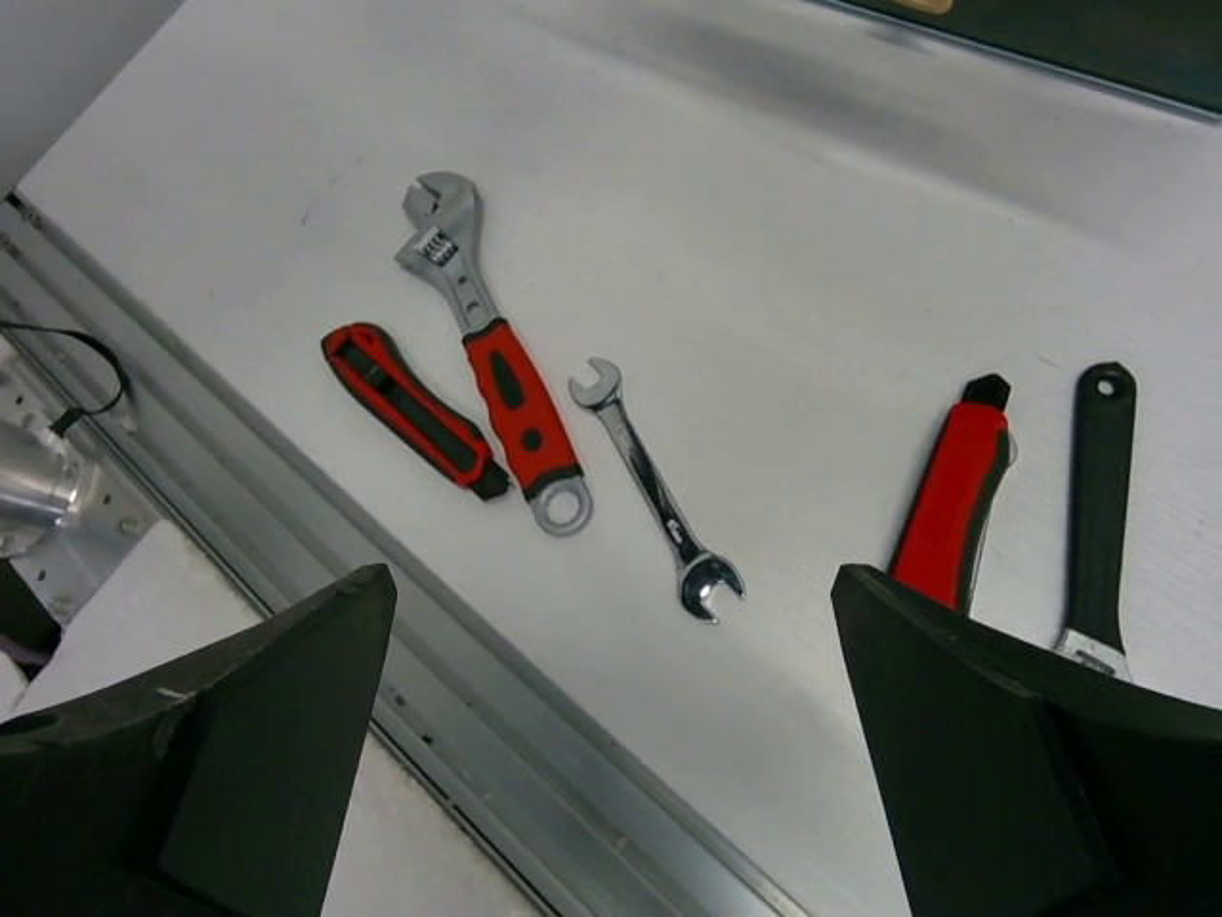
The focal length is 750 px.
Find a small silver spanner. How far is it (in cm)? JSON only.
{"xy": [707, 572], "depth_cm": 36.4}
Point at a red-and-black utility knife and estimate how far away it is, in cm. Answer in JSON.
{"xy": [363, 354], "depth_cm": 43.4}
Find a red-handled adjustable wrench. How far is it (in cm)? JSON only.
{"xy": [443, 205], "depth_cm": 45.6}
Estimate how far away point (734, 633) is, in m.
0.36
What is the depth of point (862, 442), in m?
0.37
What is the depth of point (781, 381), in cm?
38.8
